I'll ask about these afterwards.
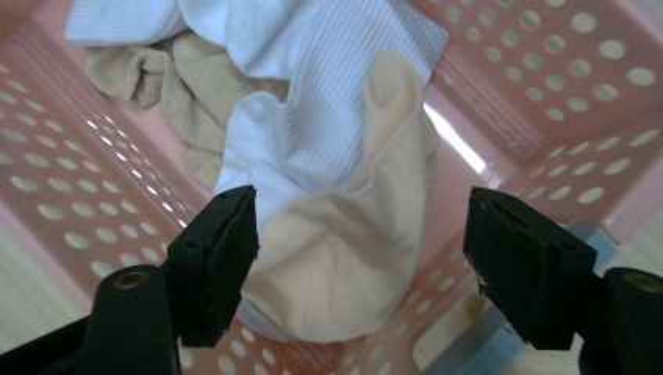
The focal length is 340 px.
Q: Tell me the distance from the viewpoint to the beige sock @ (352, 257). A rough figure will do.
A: 16 centimetres
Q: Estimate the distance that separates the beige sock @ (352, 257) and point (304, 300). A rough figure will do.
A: 4 centimetres
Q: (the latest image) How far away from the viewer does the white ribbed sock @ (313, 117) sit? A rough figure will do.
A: 17 centimetres
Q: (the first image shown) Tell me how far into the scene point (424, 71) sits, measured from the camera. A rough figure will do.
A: 19 centimetres
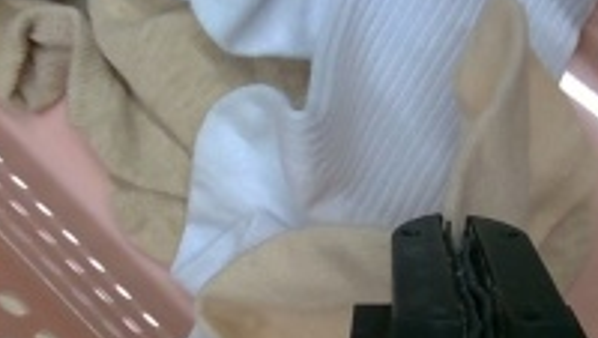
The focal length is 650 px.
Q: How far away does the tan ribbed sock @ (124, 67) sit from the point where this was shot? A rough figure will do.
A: 19 centimetres
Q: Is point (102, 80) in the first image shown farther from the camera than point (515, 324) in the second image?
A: yep
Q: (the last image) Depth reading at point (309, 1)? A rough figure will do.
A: 18 centimetres
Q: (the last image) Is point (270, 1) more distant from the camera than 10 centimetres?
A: yep
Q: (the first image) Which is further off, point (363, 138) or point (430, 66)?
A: point (430, 66)
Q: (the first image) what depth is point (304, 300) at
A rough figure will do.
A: 17 centimetres
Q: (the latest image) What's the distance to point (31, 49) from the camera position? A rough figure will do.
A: 21 centimetres
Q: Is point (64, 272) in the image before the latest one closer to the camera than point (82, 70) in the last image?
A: yep
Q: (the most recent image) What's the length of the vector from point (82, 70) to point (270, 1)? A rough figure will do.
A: 6 centimetres
